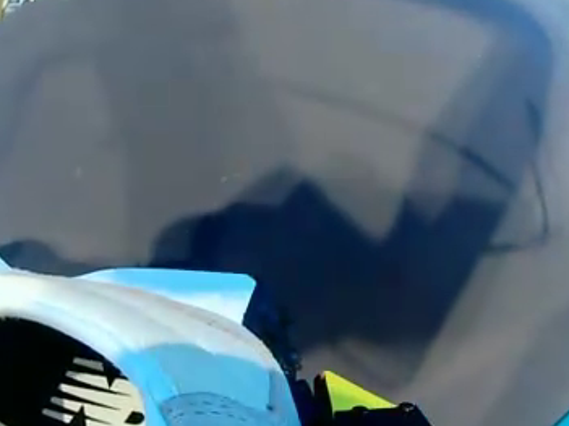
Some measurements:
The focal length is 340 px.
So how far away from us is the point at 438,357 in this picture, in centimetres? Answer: It's about 23.7 centimetres away.
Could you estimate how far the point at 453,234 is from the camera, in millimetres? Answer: It's roughly 252 millimetres from the lens.
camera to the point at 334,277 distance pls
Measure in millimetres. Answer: That's 236 millimetres.
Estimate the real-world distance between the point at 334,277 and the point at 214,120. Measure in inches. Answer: The distance is about 5.6 inches.
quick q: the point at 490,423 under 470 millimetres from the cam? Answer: Yes
